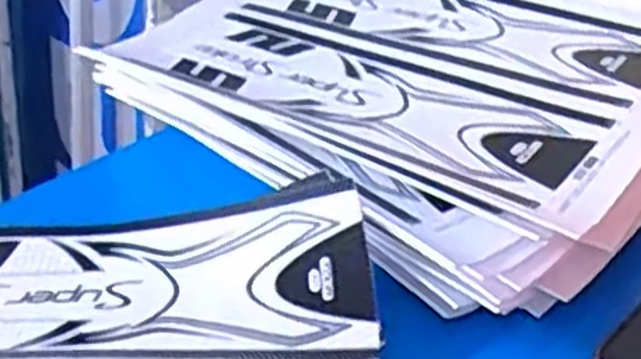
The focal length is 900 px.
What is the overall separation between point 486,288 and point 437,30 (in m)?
0.235

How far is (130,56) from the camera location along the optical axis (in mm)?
568

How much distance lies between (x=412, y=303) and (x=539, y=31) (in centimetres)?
23.5

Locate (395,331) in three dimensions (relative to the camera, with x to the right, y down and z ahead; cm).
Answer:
(3.4, 7.0, 41.2)

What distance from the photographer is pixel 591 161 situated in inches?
17.60

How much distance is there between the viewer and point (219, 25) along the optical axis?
606 mm

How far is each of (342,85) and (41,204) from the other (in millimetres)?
200

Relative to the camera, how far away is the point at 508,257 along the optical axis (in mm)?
416

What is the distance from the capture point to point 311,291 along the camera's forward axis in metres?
0.429

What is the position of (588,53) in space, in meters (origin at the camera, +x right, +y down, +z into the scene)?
(0.161, -0.076, 0.547)

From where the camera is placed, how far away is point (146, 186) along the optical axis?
0.593 meters

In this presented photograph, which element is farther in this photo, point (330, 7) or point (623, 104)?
point (330, 7)

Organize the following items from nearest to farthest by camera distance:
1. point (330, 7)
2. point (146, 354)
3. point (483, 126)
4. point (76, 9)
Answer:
point (146, 354)
point (483, 126)
point (330, 7)
point (76, 9)

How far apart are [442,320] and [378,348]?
0.121 ft

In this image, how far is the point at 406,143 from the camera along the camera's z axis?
0.469 m

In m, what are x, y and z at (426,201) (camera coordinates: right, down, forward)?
(0.053, 0.011, 0.450)

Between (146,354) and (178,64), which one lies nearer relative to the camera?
(146,354)

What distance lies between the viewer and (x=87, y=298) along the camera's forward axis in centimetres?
43.8

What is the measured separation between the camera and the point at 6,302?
440 mm

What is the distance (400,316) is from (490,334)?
4.3cm

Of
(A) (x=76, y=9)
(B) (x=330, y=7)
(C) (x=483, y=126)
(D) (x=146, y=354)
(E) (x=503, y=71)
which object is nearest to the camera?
(D) (x=146, y=354)

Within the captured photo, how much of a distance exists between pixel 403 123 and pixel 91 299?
18.7 cm

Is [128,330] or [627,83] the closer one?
[128,330]
